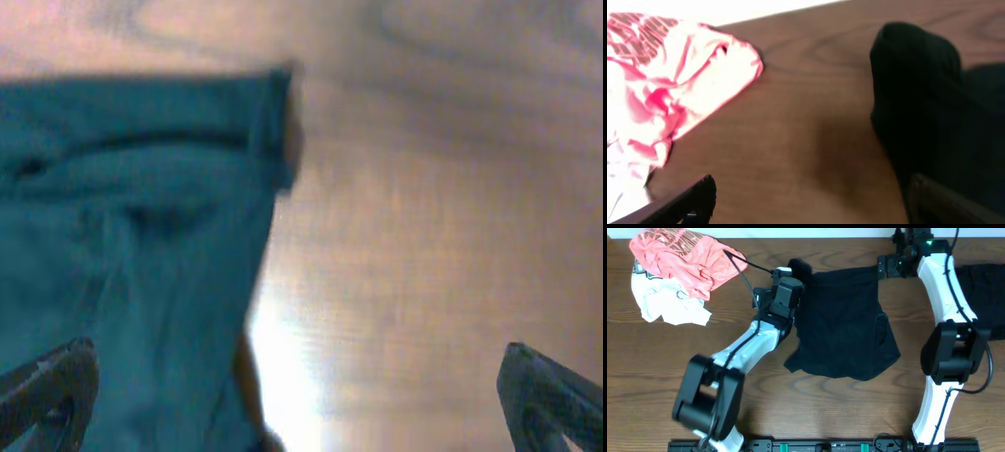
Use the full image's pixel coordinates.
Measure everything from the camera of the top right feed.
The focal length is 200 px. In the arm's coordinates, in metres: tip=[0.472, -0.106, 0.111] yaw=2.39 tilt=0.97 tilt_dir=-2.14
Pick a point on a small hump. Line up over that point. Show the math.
Small hump: at (918, 81)
Going straight down, the gripper lands at: (836, 202)
Error right in the image ≈ 0.099 m
Error up in the image ≈ 0.121 m
Image right, in the arm's axes = (cos(yaw), sin(yaw)) = (cos(2.39), sin(2.39)) = (-0.731, 0.683)
Image up, in the arm's axes = (-sin(yaw), cos(yaw)) = (-0.683, -0.731)
Move = error right * image right + error up * image up = 0.099 * (-0.731, 0.683) + 0.121 * (-0.683, -0.731) = (-0.155, -0.021) m
Target = tip + move = (0.472, -0.106) + (-0.155, -0.021) = (0.317, -0.127) m
Distance to move = sqrt((-0.155)^2 + (-0.021)^2) = 0.156 m
Already lined up (within 0.02 m)? 0.156 >= 0.02, so no
